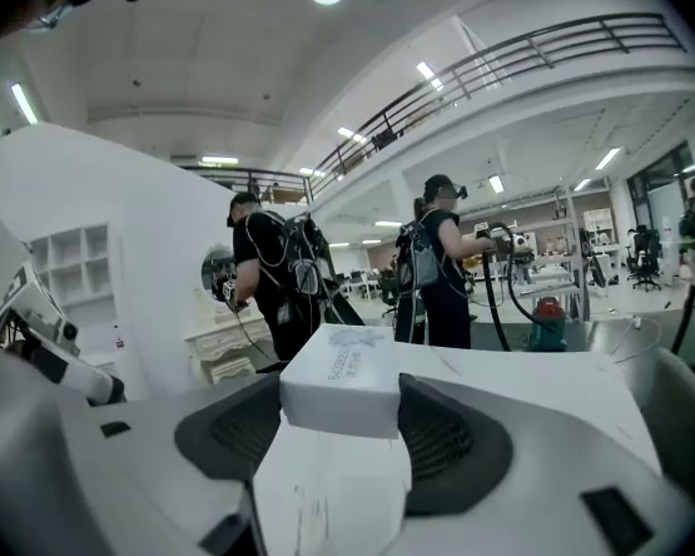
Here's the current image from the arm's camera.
What's the camera depth reading for the box located at <346, 376>? Tell me briefly.
Depth: 0.09 m.

What's the camera depth reading for pixel <294, 139>? Tell me briefly.
Depth: 4.50 m.

What's the camera depth reading for pixel <178, 386>? Tell me briefly.
Depth: 1.29 m.

What's the camera depth reading for pixel <448, 291>? Tell me briefly.
Depth: 0.89 m.

What's the camera depth reading for pixel <397, 129>? Tell me briefly.
Depth: 2.79 m.

